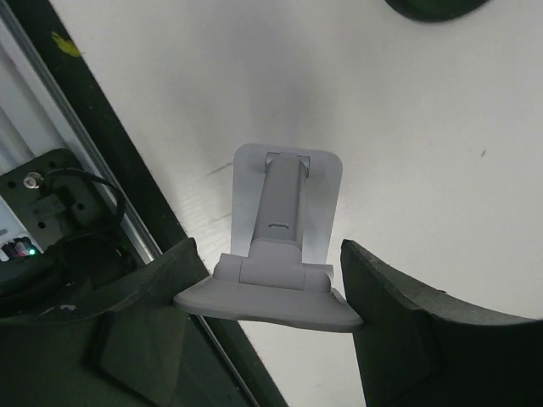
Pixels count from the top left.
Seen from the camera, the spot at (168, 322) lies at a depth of 10.6cm.
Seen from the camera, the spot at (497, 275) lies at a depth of 31.7cm.
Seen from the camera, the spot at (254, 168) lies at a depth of 21.5cm.
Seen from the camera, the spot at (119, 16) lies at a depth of 24.9cm.
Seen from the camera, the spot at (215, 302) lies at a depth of 10.2cm.
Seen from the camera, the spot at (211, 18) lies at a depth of 25.0cm.
